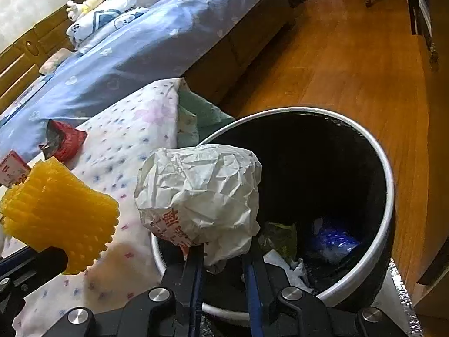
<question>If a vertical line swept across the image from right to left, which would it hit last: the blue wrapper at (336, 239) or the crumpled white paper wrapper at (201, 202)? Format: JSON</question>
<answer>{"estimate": "the crumpled white paper wrapper"}</answer>
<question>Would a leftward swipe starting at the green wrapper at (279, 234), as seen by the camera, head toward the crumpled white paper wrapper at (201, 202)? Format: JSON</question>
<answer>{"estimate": "yes"}</answer>
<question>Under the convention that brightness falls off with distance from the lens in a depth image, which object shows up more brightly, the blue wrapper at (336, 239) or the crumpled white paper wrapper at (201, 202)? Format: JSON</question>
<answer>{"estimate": "the crumpled white paper wrapper"}</answer>
